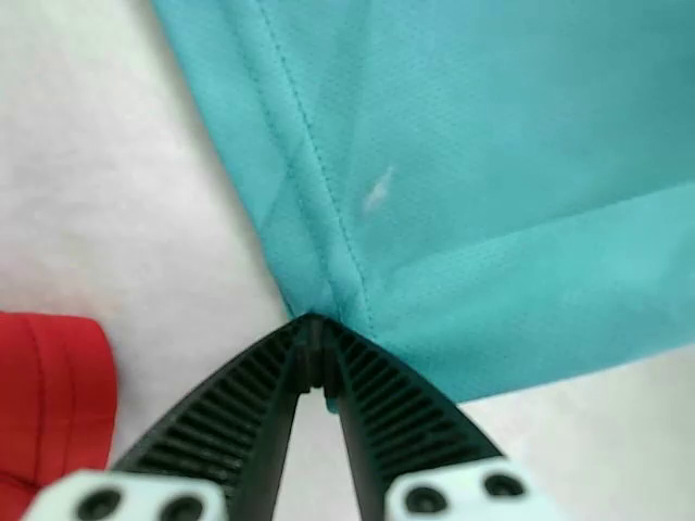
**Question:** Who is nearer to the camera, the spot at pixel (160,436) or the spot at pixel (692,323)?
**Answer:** Closer: the spot at pixel (160,436)

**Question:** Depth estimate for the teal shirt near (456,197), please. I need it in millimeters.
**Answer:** I'd estimate 113 millimetres.

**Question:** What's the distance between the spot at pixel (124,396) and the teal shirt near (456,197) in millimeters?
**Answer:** Close to 101 millimetres.

